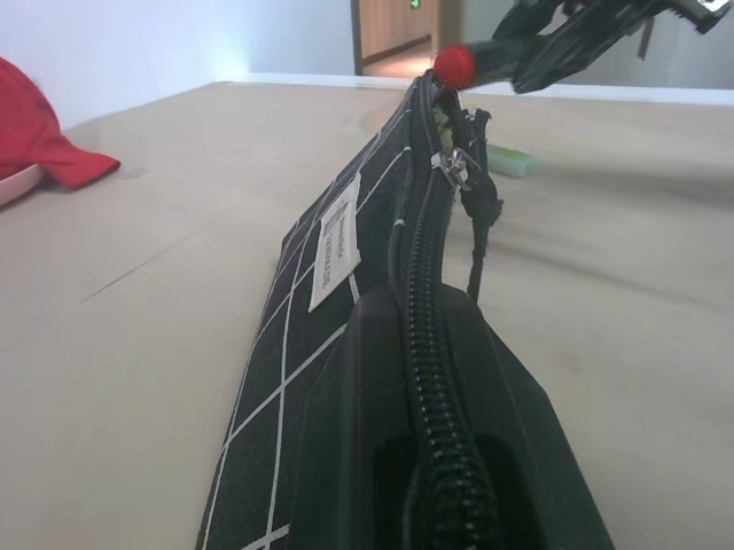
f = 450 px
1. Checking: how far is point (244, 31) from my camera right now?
~33.9 in.
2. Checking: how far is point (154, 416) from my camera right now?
~7.2 in.
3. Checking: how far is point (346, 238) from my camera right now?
~5.9 in.
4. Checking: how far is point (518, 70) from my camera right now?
~9.1 in.
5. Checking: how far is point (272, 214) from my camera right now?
~13.1 in.
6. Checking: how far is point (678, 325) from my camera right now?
~7.9 in.
